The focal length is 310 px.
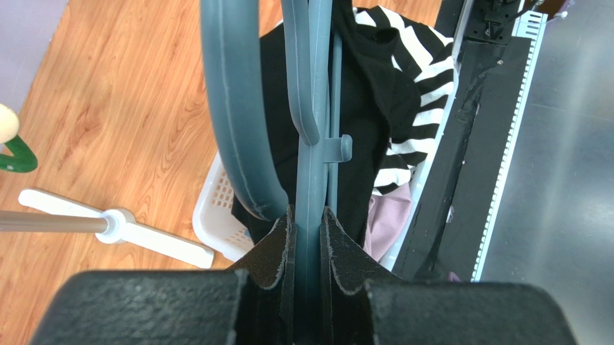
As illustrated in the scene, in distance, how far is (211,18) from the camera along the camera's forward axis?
5.8 centimetres

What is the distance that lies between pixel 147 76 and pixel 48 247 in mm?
355

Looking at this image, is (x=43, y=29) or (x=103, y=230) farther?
(x=43, y=29)

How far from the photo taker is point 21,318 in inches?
21.04

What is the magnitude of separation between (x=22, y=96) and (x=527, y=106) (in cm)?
90.5

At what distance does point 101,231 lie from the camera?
0.487 meters

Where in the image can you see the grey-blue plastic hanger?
(237,108)

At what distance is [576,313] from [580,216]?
5.41 inches

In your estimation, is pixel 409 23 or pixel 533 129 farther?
pixel 533 129

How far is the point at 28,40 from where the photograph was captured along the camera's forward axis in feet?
1.899

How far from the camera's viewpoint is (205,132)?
546 millimetres

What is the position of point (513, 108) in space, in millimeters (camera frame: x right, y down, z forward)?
(319, -106, 486)

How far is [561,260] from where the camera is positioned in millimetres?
447

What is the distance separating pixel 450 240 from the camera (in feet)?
1.534

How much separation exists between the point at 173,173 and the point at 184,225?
9.4cm

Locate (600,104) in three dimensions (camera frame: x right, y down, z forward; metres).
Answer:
(0.443, -0.109, 0.472)

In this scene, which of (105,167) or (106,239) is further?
(105,167)

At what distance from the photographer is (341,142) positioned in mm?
136
